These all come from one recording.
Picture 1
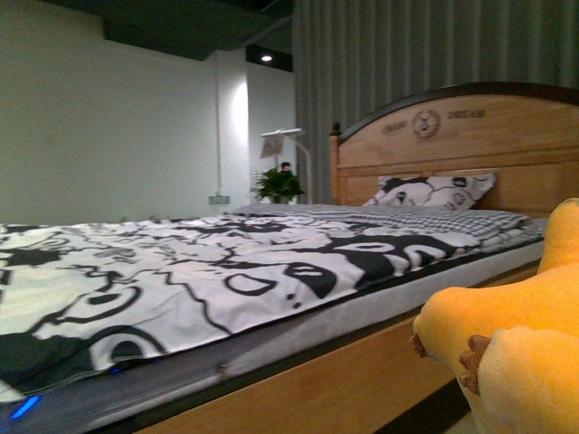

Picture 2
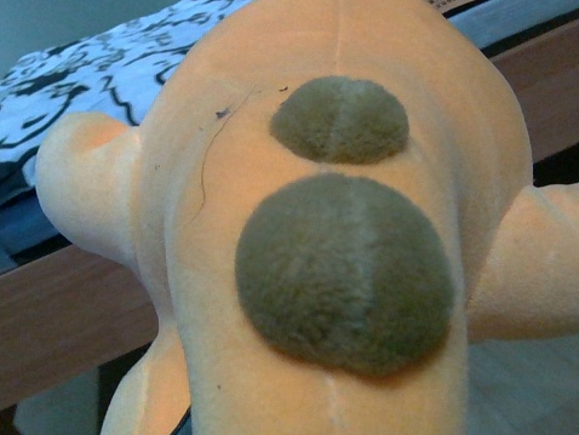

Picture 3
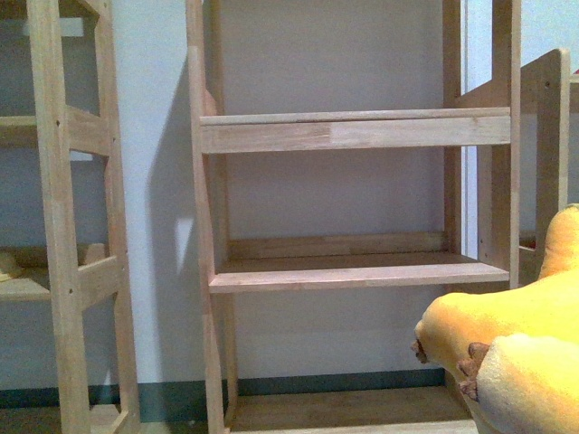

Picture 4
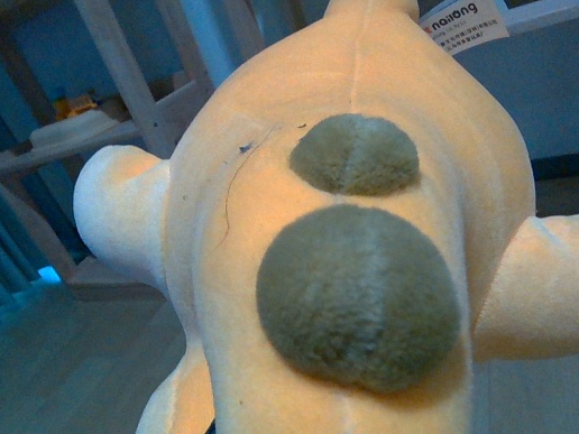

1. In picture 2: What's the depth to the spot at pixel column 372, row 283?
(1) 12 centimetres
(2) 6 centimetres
2
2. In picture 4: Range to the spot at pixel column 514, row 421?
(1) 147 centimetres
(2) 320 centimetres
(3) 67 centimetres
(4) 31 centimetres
3
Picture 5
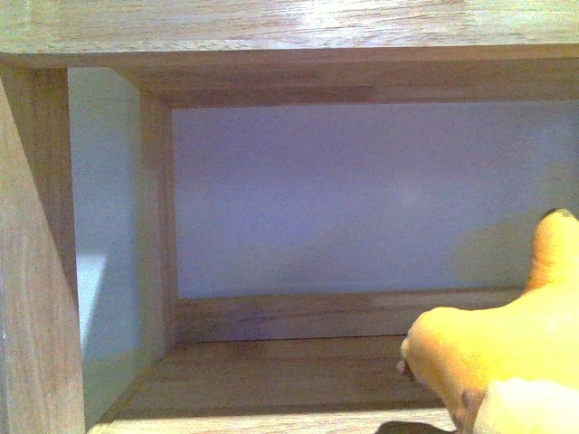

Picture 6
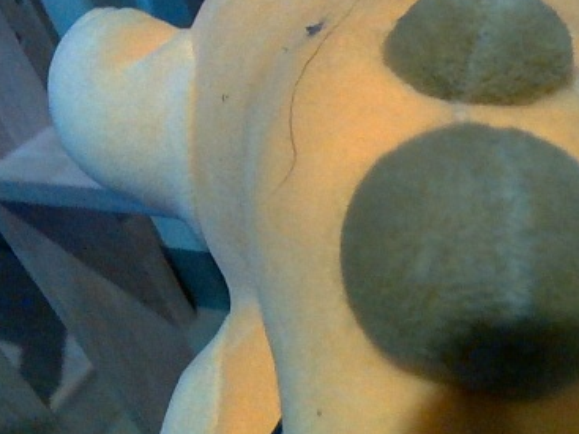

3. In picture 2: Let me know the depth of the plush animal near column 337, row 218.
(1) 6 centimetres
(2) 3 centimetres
1
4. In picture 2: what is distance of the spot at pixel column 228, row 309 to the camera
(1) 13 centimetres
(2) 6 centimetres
2
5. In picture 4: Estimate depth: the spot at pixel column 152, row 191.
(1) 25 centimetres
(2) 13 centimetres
2
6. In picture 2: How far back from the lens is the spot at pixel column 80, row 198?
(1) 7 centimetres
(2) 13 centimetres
2
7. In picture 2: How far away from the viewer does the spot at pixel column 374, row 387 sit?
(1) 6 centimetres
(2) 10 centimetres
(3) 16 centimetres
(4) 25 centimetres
1
